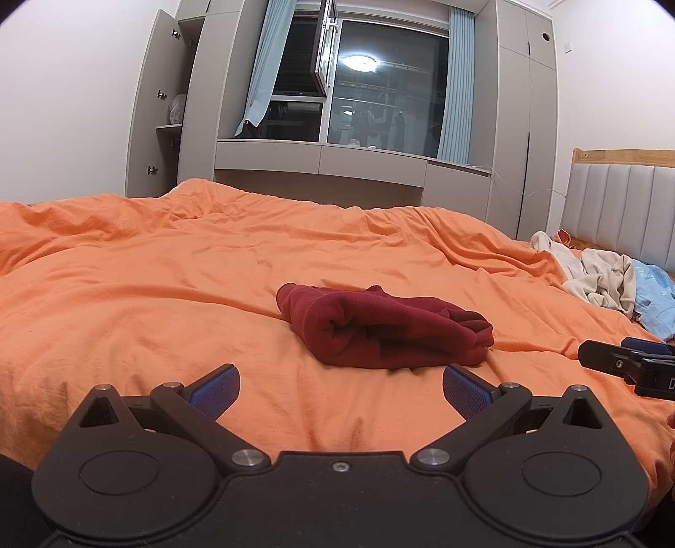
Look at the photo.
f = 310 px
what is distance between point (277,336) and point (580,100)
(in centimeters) I get 242cm.
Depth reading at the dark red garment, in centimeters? Looks like 28cm.
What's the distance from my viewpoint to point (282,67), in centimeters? 210cm.
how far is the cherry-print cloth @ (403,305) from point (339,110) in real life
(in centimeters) No cherry-print cloth in view, so I can't say.
